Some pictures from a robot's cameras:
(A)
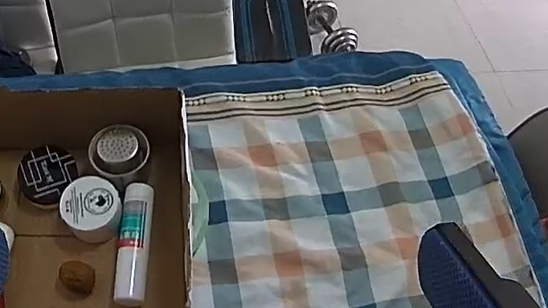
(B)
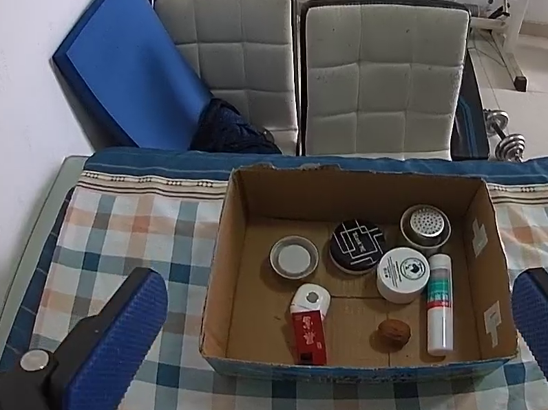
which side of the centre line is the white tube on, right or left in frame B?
right
